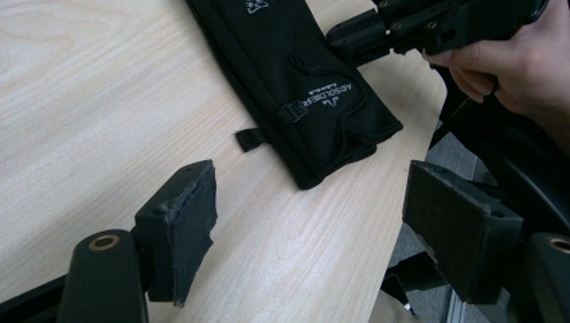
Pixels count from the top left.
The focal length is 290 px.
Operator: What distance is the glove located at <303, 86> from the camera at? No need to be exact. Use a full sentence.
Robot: Along the camera's viewing axis, the glove located at <303, 86> is 206 mm out.
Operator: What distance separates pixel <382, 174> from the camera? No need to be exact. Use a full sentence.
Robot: In this image, the depth of pixel <382, 174> is roughly 233 mm.
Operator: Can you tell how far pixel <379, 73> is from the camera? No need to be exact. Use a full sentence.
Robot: The estimated depth of pixel <379, 73> from the camera is 288 mm.
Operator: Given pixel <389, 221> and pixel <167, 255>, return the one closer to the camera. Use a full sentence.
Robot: Between pixel <389, 221> and pixel <167, 255>, the lens is nearest to pixel <167, 255>.
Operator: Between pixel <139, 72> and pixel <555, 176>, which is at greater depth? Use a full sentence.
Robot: Measured from the camera, the farther of pixel <139, 72> and pixel <555, 176> is pixel <555, 176>.
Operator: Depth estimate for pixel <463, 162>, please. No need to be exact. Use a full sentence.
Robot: From the lens, pixel <463, 162> is about 1458 mm away.
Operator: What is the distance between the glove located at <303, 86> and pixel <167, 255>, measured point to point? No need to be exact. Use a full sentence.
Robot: The Euclidean distance from the glove located at <303, 86> to pixel <167, 255> measures 163 mm.
